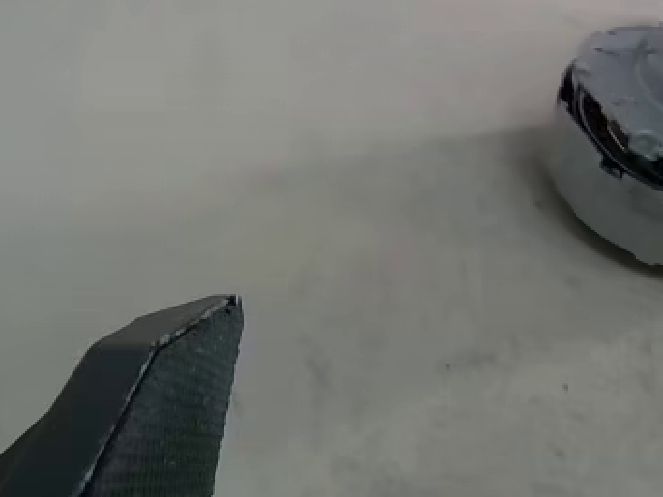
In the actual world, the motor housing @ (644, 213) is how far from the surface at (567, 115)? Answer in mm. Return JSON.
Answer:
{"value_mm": 39}
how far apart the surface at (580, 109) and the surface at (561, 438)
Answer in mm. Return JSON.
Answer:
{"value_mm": 98}
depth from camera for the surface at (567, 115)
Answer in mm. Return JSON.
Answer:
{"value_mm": 223}
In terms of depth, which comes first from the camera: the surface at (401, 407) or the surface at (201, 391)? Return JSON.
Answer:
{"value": "surface at (201, 391)"}
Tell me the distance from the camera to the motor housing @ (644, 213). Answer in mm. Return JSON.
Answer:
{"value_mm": 206}
